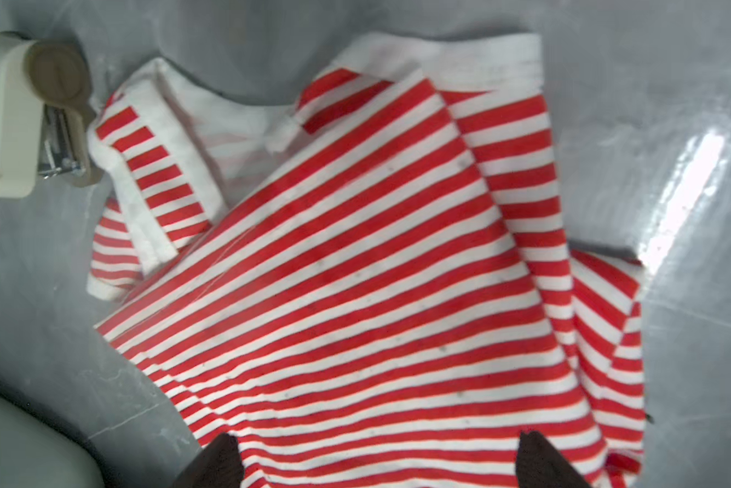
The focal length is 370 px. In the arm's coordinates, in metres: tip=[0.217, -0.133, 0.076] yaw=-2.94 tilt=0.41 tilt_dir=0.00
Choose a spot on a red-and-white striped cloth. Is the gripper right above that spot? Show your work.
Red-and-white striped cloth: pixel (368, 313)
Where the gripper would land: (424, 329)
Gap right in the image ≈ -0.022 m
Gap up in the image ≈ 0.001 m
Image right, in the arm's axes = (cos(yaw), sin(yaw)) = (cos(-2.94), sin(-2.94)) = (-0.980, -0.200)
Image up, in the arm's axes = (-sin(yaw), cos(yaw)) = (0.200, -0.980)
Move = gap right × image right + gap up × image up = -0.022 × (-0.980, -0.200) + 0.001 × (0.200, -0.980) = (0.022, 0.003) m
New position = tip + move = (0.217, -0.133) + (0.022, 0.003) = (0.239, -0.130) m
Length of the move = √(0.022² + 0.003²) = 0.022 m
Lined up (within 0.02 m)? 0.022 ≥ 0.02, so no
